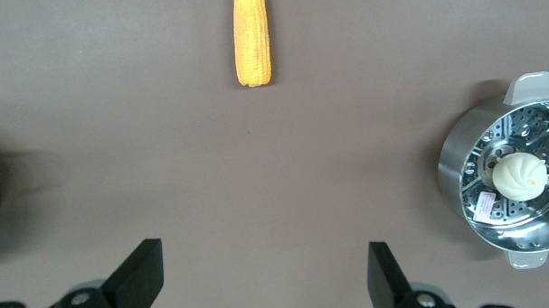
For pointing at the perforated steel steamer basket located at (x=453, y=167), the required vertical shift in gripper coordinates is down.
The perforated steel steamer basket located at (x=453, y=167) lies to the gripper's right.
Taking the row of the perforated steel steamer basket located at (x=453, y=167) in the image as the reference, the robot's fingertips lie below it.
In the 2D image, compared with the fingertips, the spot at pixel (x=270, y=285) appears lower.
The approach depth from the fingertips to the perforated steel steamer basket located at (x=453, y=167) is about 0.361 m.
